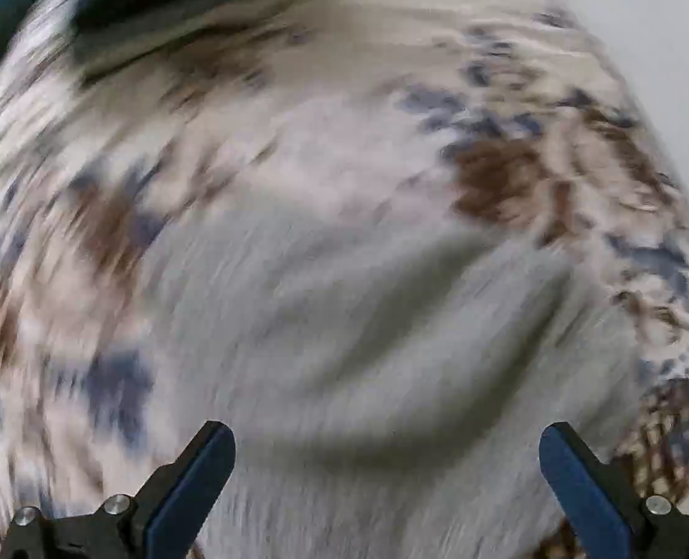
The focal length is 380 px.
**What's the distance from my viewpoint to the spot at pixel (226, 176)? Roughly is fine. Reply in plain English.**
Somewhere near 32 cm.

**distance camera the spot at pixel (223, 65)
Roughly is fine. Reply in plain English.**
37 cm from the camera.

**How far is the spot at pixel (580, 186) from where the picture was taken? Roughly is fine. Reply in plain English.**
The depth is 32 cm.

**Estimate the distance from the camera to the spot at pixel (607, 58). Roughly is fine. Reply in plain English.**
The spot at pixel (607, 58) sits about 41 cm away.

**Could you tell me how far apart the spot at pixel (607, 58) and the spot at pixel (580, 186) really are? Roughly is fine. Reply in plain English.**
Somewhere around 33 cm.

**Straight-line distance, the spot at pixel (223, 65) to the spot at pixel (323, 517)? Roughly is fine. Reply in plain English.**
Close to 46 cm.

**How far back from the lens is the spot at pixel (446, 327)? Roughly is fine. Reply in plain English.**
28 cm, roughly.

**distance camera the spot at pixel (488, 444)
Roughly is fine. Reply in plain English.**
Somewhere near 25 cm.

